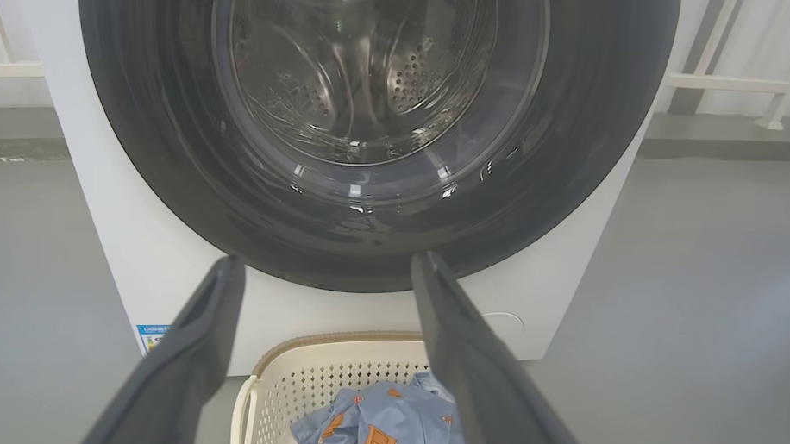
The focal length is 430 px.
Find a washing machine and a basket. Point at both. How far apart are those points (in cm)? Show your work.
Washing machine: pixel (354, 65), depth ≈ 44.0 cm
Basket: pixel (316, 365), depth ≈ 52.4 cm
Gap across the image ≈ 34.5 cm
Depth gap = 52.4 - 44.0 = 8.4 cm
Total distance = sqrt(gap across the image^2 + depth gap^2) = sqrt(34.5^2 + 8.4^2) = 35.5 cm
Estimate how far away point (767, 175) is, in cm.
120.2
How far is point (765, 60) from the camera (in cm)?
117.9
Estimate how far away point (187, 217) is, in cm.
41.1
